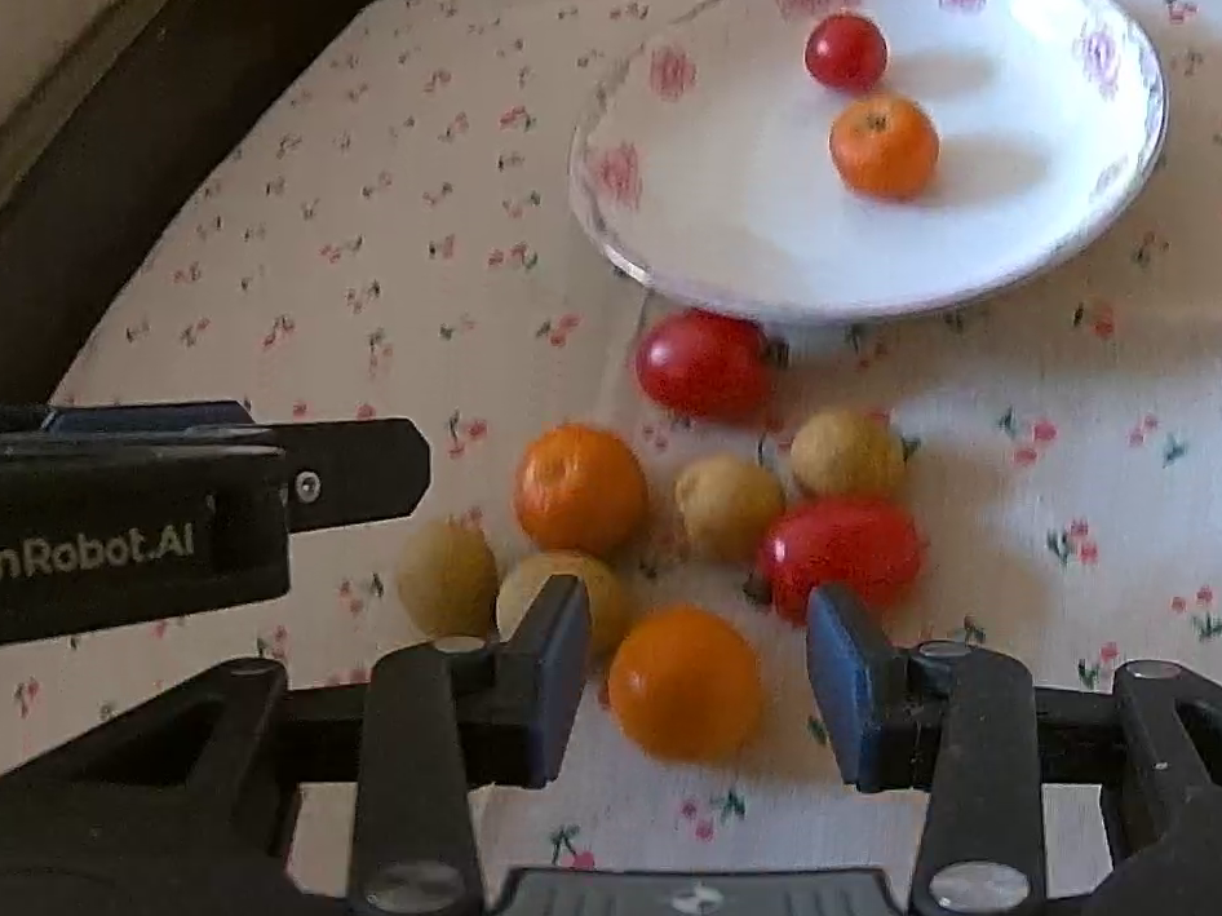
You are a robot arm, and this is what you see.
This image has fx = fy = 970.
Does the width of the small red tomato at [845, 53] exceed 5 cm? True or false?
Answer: false
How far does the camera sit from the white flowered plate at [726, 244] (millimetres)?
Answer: ~291 mm
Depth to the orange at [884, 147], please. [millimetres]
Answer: ~271 mm
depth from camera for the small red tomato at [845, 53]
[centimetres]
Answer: ~31 cm
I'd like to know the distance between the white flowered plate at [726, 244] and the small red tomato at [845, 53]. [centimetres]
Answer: ~8 cm
